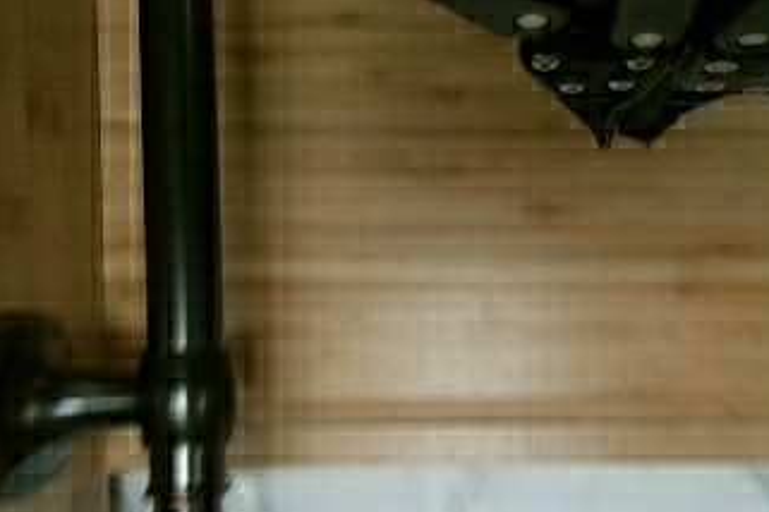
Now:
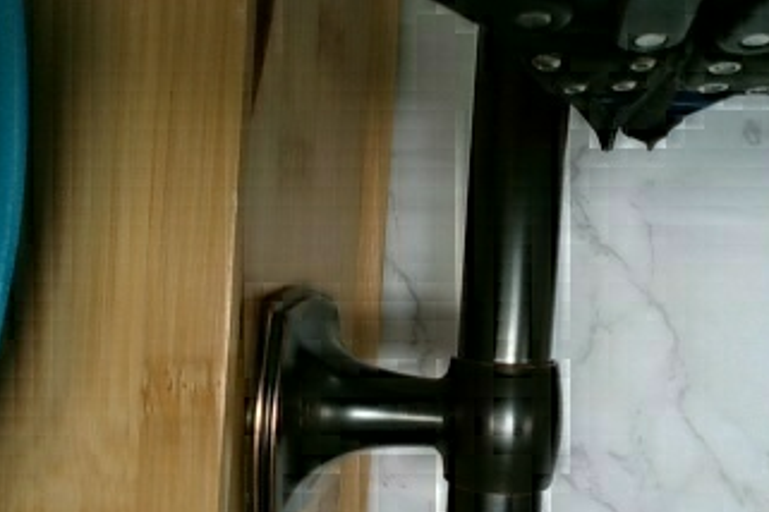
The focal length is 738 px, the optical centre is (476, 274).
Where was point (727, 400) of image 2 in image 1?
out of view
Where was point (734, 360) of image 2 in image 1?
out of view
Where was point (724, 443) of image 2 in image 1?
out of view
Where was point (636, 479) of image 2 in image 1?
out of view
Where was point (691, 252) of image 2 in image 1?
out of view
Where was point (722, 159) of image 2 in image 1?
out of view
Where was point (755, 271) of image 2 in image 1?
out of view
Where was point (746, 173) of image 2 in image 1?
out of view
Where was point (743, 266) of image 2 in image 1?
out of view
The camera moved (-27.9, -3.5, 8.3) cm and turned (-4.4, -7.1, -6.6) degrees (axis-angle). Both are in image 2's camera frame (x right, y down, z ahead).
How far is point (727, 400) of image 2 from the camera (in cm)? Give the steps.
In image 1: out of view, so can't triangulate
Depth ≈ 22.8 cm
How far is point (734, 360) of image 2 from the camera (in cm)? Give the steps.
In image 1: out of view, so can't triangulate
Depth ≈ 22.7 cm
